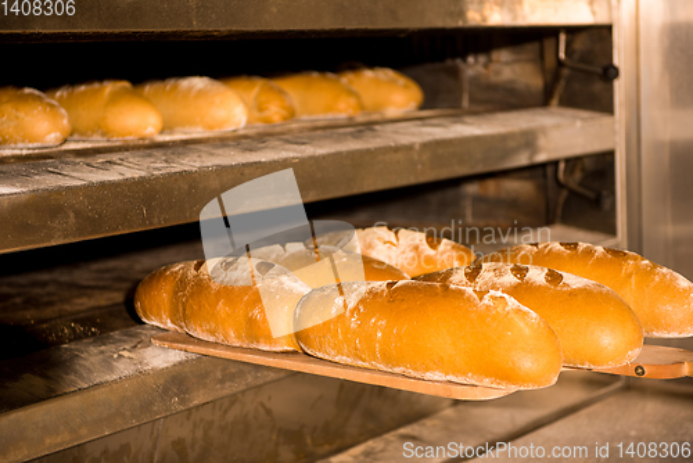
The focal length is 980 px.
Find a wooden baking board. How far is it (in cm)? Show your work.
Pixel: (329, 369)
Edge pixels: (151, 338), (512, 391)
Size in pixels = √((512 − 151)² + (391 − 338)²) = 365 px
True size ≈ 40.0 cm
Depth = focal length × true size / size in pixels = 980 × 40.0 / 365 = 107.4 cm
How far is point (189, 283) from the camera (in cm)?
122.9
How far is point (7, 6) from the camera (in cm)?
105.8
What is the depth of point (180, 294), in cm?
122.8
